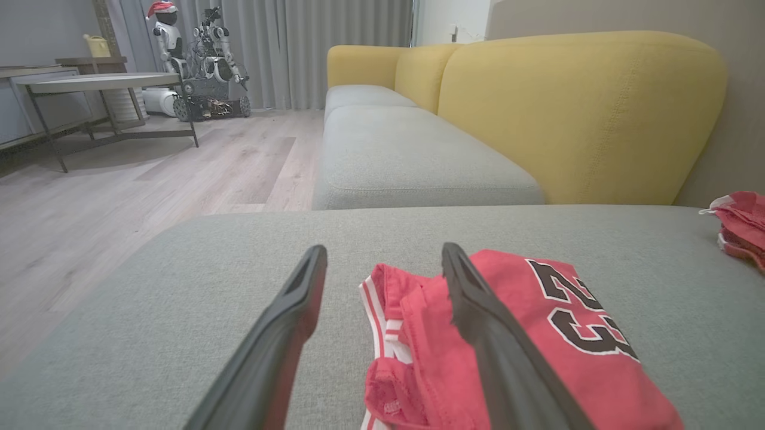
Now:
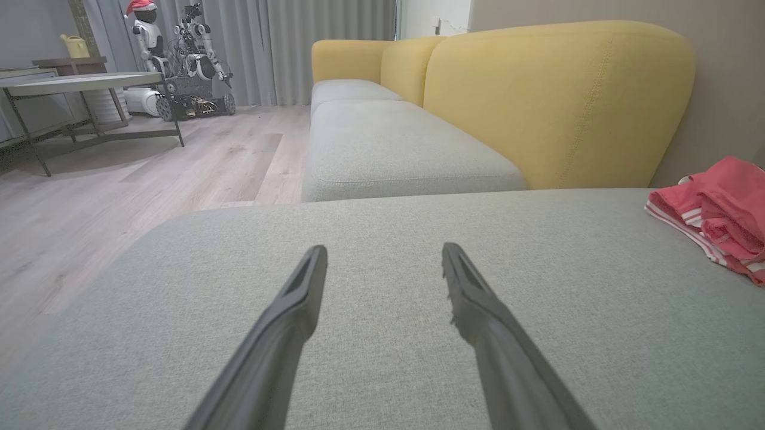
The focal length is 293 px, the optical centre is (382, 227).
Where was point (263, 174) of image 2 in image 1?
[275, 177]
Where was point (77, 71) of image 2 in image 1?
[98, 71]
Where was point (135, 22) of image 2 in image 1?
[156, 24]
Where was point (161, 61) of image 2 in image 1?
[180, 62]
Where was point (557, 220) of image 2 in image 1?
[582, 240]
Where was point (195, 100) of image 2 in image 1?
[211, 102]
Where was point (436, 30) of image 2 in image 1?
[453, 37]
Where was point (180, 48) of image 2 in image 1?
[198, 50]
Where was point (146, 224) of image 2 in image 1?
[157, 224]
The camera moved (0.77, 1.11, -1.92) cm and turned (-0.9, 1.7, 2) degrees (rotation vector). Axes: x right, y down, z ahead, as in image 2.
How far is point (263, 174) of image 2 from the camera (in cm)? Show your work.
In image 1: (275, 177)
Lens distortion: small
Corrected for the turn = (275, 177) rotated by (0.9, -1.7, -2) degrees = (263, 176)
Disparity in y = 176 - 174 = 2 px, too small to triangulate
Depth ≈ 157.2 cm
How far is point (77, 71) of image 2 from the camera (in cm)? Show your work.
In image 1: (98, 71)
Lens distortion: too large to triangulate
Depth ≈ 197.4 cm
